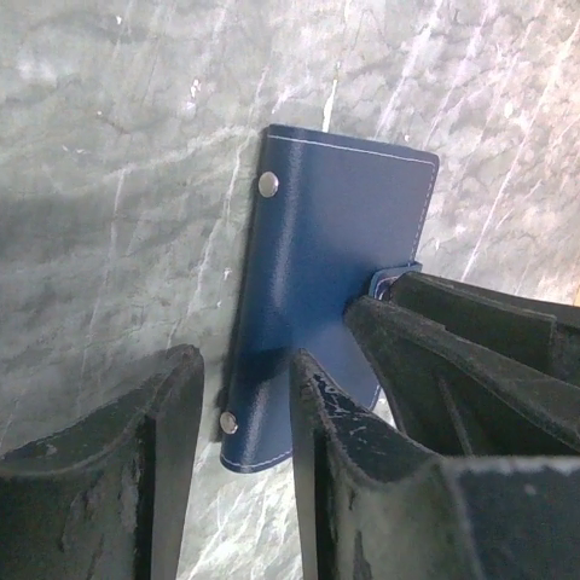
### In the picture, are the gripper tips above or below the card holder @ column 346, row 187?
Below

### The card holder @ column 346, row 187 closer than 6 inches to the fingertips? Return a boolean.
True

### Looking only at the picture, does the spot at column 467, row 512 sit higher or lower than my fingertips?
Lower

